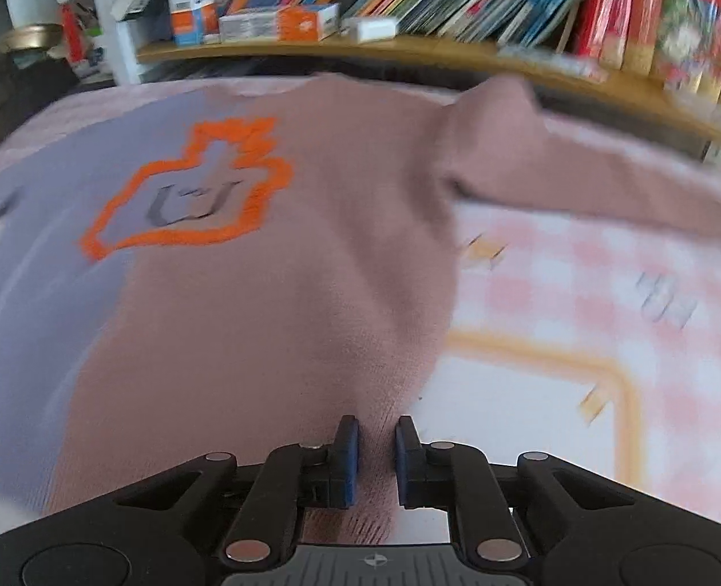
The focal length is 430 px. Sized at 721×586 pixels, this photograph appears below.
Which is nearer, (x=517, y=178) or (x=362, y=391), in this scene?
(x=362, y=391)

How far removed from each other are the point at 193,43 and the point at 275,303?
1.693 feet

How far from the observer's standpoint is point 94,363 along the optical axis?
15.9cm

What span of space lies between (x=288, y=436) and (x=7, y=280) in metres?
0.198

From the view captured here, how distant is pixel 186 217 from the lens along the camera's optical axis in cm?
22.4

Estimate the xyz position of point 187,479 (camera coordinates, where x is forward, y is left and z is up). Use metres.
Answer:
(0.075, 0.035, -0.037)

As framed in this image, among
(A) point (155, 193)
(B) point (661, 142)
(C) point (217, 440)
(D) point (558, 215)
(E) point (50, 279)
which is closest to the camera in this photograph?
(C) point (217, 440)

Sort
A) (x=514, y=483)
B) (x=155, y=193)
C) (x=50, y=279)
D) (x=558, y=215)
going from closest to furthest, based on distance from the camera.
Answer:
(x=514, y=483)
(x=50, y=279)
(x=155, y=193)
(x=558, y=215)

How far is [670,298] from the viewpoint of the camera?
0.720 ft

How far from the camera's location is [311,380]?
0.158 metres

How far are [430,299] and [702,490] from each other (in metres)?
0.167

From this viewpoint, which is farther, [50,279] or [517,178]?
[517,178]

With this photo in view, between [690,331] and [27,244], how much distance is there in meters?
0.416

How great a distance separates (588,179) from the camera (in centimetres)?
29.7

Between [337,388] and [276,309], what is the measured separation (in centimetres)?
4.7

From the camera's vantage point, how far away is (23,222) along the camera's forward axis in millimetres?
223

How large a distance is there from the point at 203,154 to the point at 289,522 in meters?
0.278

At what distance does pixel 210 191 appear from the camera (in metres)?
0.239

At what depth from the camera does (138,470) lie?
0.430 feet

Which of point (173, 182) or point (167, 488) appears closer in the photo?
point (167, 488)

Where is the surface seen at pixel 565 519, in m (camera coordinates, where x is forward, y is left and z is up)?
(0.057, -0.033, -0.036)

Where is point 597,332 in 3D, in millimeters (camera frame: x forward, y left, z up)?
(204, -127, -19)

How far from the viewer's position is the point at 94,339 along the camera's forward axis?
0.551ft
